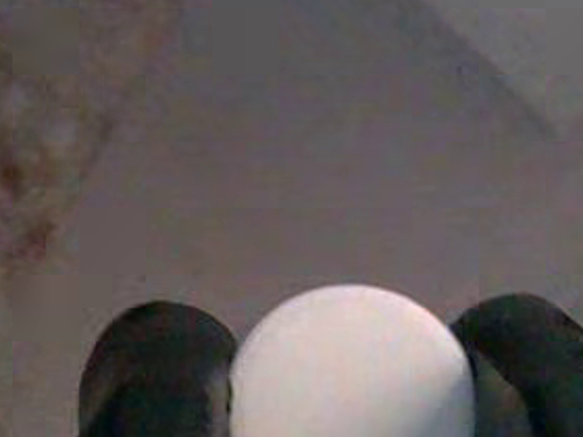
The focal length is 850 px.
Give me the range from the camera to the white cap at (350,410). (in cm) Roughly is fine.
8 cm, roughly.
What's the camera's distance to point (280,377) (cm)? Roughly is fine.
9 cm from the camera.
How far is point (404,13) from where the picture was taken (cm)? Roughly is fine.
Maybe 66 cm.
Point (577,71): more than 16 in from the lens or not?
yes
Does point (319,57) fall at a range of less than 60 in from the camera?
yes
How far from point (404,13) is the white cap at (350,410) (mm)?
~609 mm
